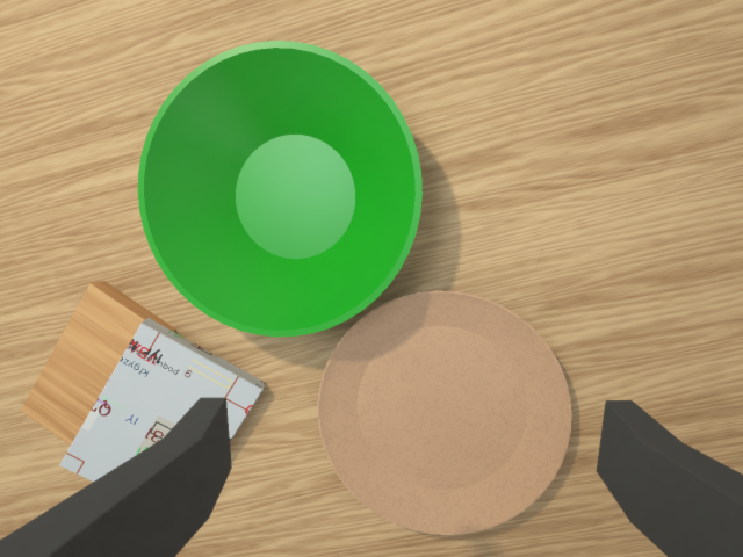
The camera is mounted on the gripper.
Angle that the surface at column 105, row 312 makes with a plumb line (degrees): 90
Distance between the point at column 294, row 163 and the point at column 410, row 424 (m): 0.160
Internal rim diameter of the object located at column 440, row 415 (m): 0.134
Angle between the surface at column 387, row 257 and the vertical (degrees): 42
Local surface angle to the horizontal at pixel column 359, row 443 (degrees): 24
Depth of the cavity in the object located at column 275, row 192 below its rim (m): 0.035
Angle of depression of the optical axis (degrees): 81
